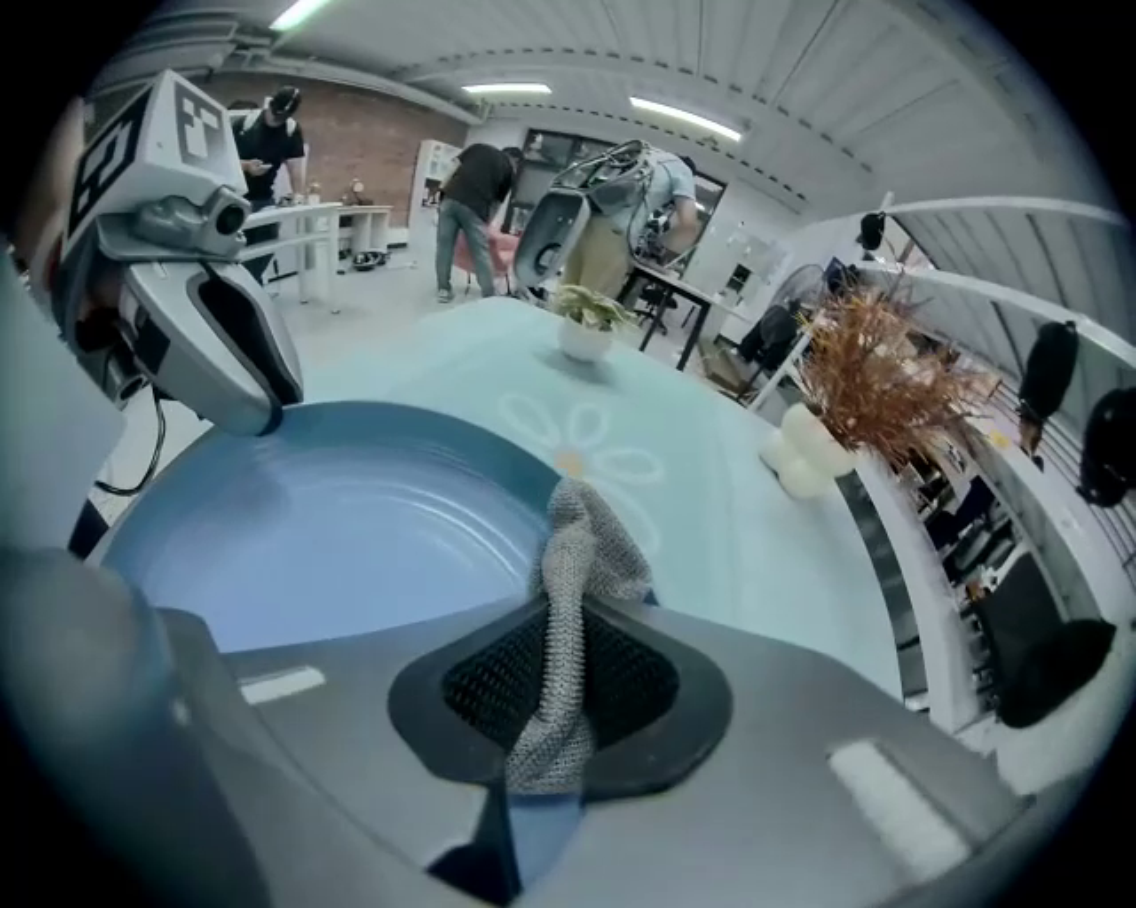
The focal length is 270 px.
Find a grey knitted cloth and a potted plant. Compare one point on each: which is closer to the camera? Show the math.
Grey knitted cloth: pixel (593, 555), depth ≈ 11.1 cm
Potted plant: pixel (593, 316), depth ≈ 24.9 cm
Comparison: 11.1 < 24.9
Closer to the camera: grey knitted cloth
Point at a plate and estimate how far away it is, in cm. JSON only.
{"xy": [361, 518], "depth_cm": 10.9}
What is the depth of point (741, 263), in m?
3.080
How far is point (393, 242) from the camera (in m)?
2.975
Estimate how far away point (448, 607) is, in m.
0.099
